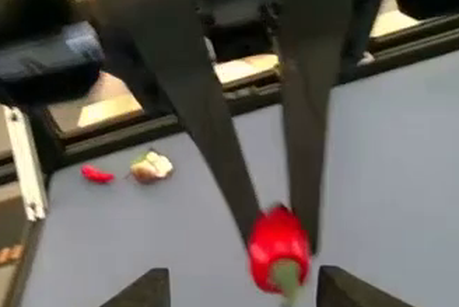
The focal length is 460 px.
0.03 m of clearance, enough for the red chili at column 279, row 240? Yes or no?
yes
